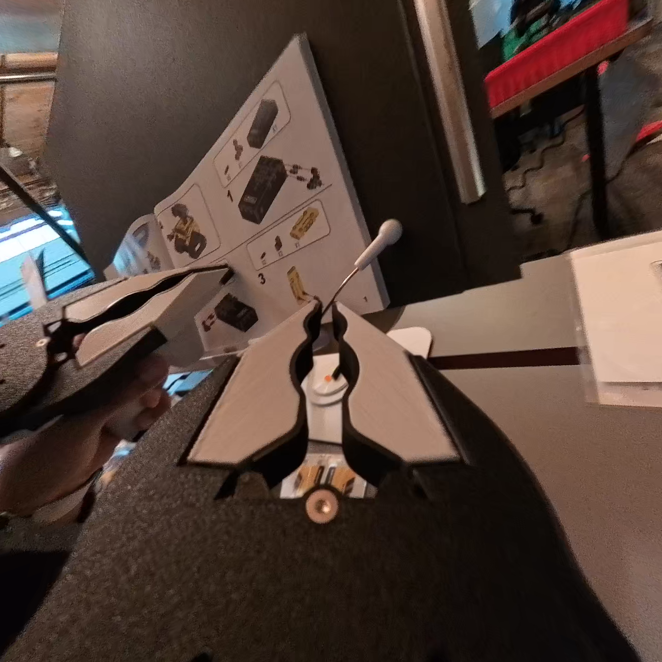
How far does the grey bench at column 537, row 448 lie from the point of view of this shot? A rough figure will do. 0.19 m
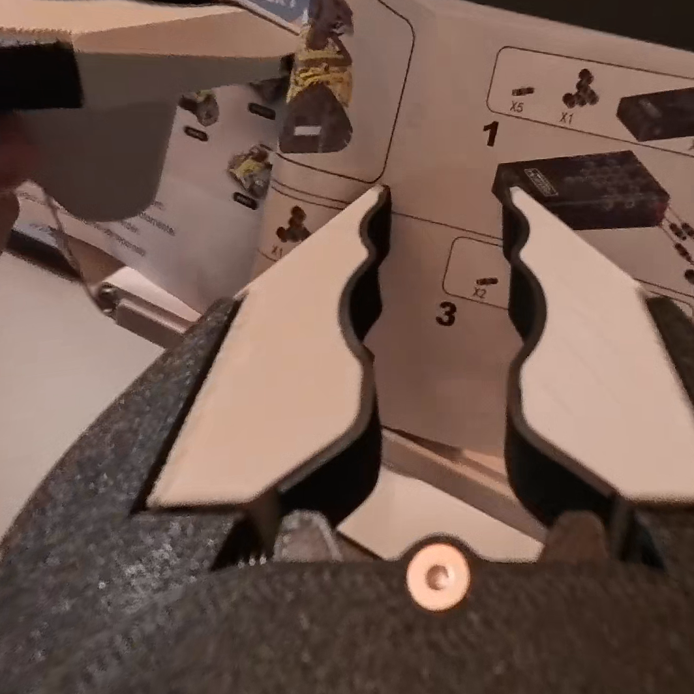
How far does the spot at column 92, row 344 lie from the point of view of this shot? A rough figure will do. 0.40 m
